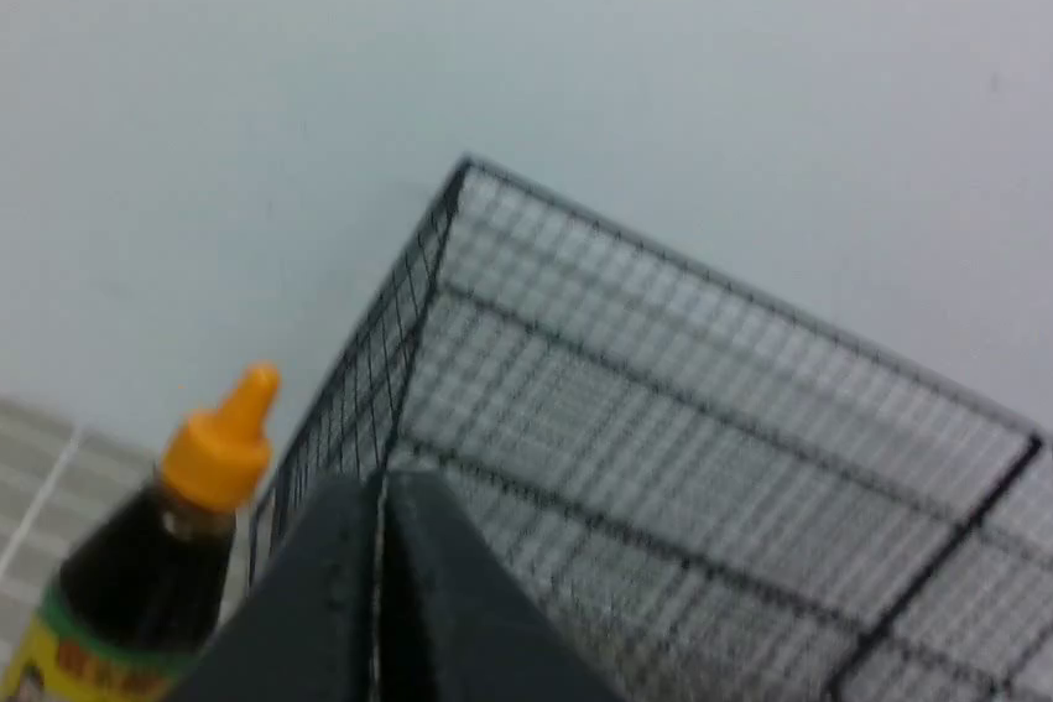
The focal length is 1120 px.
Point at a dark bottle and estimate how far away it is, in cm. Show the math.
Location: (128, 611)
Edges: (110, 516), (220, 604)
Size in pixels = √((220 - 110)² + (604 - 516)²) = 141 px
Physical size ≈ 4.7 cm
Depth = focal length × physical size / size in pixels = 1120 × 4.7 / 141 = 37.3 cm
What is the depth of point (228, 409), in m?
0.360
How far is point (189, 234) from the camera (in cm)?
58.6
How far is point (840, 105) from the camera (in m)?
0.544
